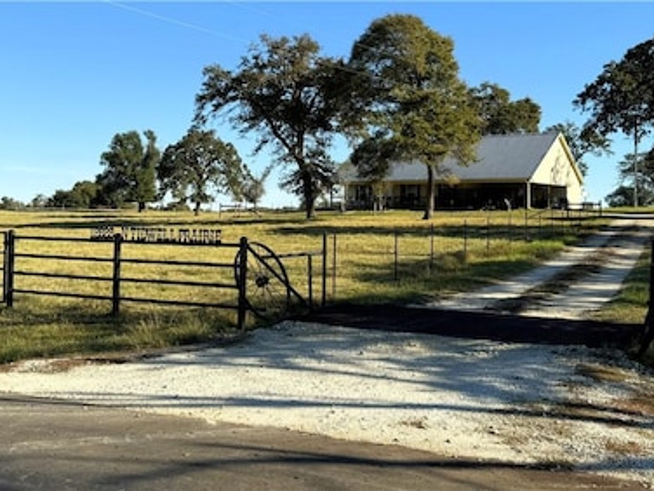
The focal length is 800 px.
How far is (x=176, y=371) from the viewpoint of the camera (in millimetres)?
8683

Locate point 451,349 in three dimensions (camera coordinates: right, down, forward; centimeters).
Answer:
(156, 130, 1006)

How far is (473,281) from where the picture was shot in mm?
18730

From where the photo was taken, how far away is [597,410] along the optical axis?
706 cm

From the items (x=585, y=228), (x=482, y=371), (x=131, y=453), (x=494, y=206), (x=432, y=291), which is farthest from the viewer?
(x=494, y=206)

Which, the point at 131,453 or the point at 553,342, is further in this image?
the point at 553,342

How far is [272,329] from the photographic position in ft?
37.8

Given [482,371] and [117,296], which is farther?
[117,296]

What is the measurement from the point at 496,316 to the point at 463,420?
6398 millimetres

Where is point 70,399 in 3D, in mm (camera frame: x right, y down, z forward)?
(-2391, 1435, 7372)

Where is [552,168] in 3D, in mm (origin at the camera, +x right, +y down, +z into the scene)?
(19427, -6681, 69456)

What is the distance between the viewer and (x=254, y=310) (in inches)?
480

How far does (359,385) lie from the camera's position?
7965 mm

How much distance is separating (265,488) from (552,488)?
1785 millimetres

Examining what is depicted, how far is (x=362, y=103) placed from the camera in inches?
1987

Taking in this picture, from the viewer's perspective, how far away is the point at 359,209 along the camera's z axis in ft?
251

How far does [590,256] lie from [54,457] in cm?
2443

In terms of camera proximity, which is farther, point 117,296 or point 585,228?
point 585,228

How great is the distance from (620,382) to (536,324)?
372 centimetres

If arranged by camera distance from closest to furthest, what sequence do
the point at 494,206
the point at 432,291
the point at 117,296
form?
the point at 117,296 → the point at 432,291 → the point at 494,206

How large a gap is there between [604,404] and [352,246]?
2354 centimetres

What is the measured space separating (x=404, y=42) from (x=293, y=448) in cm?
4377

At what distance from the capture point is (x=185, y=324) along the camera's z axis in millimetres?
11509
